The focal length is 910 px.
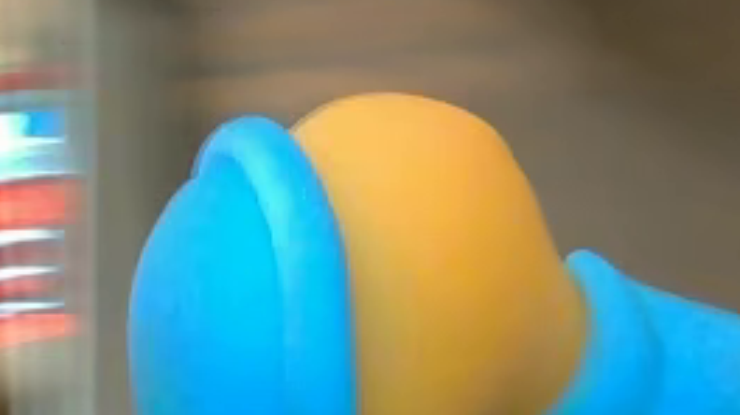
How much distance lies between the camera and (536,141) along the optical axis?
12.76 inches

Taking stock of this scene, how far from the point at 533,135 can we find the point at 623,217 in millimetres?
40

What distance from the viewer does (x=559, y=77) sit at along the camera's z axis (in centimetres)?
32.6

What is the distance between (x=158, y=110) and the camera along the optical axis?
0.307 m

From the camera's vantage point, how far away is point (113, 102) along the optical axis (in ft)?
0.910

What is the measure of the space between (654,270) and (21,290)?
0.205 metres

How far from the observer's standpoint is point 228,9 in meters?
0.338

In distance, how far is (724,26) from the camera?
1.059 ft

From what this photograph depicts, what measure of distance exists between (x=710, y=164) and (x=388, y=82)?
0.110 meters

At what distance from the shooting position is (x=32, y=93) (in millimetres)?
265

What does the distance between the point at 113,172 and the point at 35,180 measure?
2.4cm

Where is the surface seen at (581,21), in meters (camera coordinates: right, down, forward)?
(0.072, -0.065, 0.327)

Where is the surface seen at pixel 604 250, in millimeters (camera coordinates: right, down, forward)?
(76, 14, 319)

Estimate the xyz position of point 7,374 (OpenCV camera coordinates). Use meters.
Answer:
(-0.135, 0.062, 0.327)

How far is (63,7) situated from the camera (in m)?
0.266

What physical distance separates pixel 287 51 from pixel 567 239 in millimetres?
119

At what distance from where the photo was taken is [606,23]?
1.070 feet
